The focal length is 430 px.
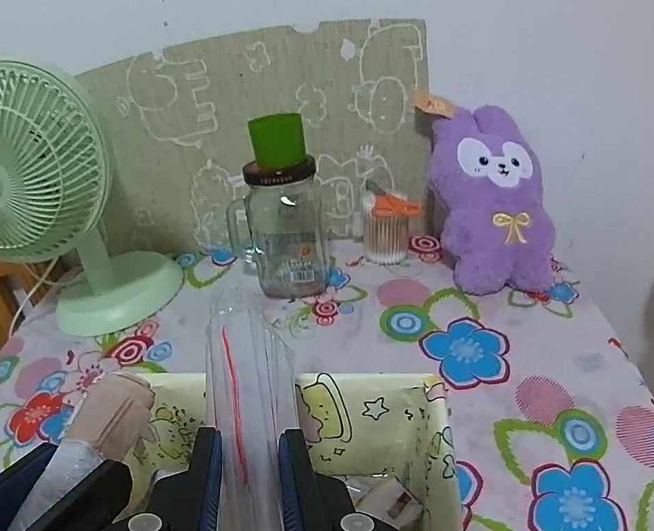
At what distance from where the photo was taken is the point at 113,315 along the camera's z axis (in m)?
0.431

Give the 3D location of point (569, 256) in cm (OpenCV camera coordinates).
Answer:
(37.7, -2.9, 58.4)

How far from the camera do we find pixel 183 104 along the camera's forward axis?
48.8 cm

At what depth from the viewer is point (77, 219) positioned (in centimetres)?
34.7

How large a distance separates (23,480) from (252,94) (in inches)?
18.82

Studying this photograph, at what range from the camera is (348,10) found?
43.8 cm

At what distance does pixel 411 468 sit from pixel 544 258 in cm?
31.4

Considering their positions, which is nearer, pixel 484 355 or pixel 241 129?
pixel 484 355

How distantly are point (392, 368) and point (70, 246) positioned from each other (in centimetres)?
32.6

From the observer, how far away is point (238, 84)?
0.480 m

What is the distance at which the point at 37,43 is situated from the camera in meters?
0.421

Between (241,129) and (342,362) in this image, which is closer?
(342,362)

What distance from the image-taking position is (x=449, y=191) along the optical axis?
450 mm

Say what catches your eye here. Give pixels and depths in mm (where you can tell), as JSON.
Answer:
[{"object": "pale yellow fabric bin", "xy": [432, 415], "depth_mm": 189}, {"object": "clear zip bag", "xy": [245, 374]}, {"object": "purple plush rabbit", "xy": [497, 201], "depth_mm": 420}, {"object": "table", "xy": [563, 415], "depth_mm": 287}]

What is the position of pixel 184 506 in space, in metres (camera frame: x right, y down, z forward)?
(-0.028, 0.050, 0.074)

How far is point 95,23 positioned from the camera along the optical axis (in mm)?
421

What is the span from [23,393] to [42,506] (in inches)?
13.16

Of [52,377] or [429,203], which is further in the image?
[429,203]
